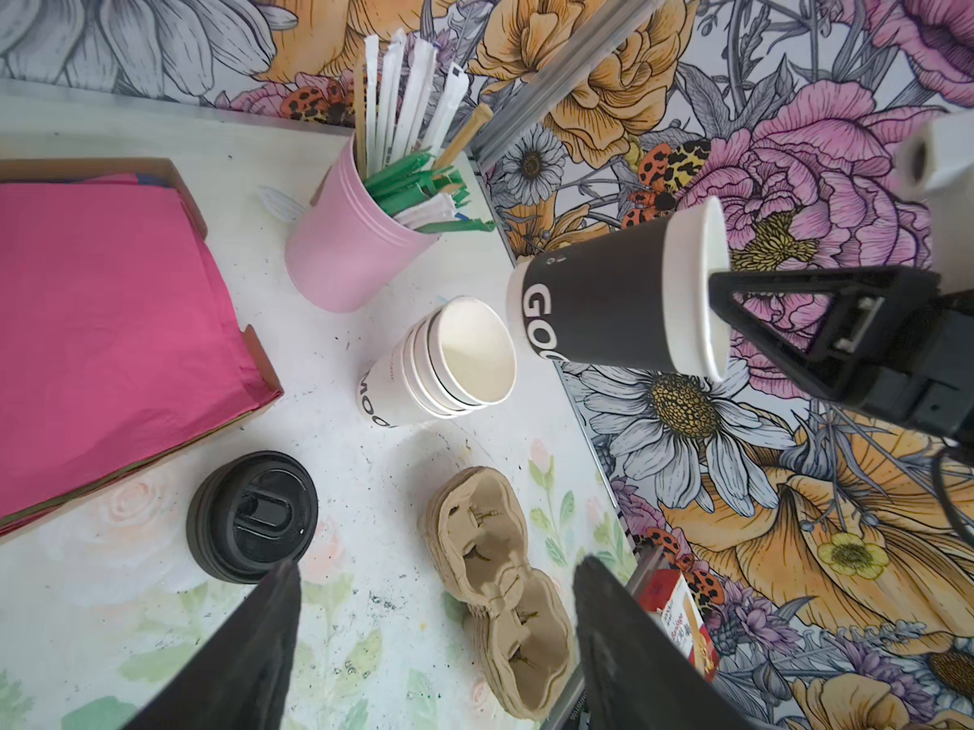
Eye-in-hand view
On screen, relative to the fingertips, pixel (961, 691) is lower.
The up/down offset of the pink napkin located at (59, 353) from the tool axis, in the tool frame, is 3.2 cm down.
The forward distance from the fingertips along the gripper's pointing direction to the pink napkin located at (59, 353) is 17.6 cm.
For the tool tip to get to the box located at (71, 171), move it 27.0 cm left, 6.5 cm up and 26.1 cm forward.
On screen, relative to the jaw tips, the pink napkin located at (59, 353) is higher.
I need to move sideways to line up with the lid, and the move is 13.9 cm left.
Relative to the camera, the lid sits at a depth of 30.4 cm.
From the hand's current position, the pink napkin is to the left.
